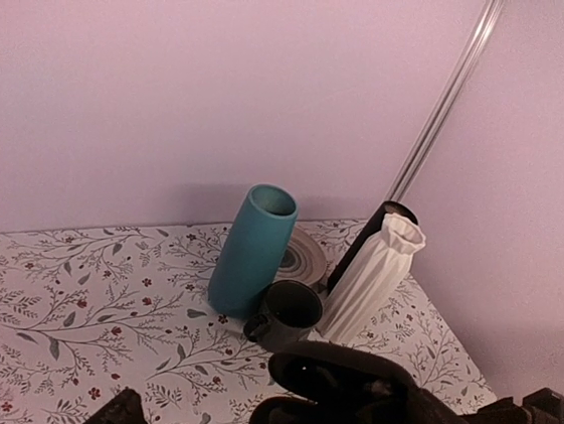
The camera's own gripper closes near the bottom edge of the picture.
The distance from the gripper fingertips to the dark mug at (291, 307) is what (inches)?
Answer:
17.5 in
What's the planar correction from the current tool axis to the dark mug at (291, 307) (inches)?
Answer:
1.0 in right, then 9.5 in down
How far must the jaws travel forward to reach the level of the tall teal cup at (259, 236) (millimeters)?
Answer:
337 mm
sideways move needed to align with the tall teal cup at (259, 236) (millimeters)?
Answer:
19 mm left
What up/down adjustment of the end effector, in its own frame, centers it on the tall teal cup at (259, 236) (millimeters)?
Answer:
102 mm down
